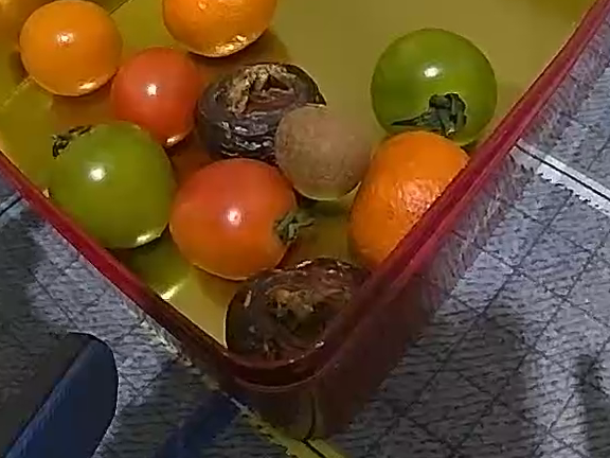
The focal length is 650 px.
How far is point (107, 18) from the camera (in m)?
0.210
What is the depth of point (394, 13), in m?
0.242
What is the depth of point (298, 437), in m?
0.148
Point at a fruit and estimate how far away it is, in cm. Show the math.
Location: (235, 216)
Edges: (222, 279), (241, 159)
Span in pixels = √((241 - 222)² + (279 - 159)²) = 121 px
Real span ≈ 3.1 cm
Depth = focal length × real span / span in pixels = 650 × 3.1 / 121 = 16.7 cm
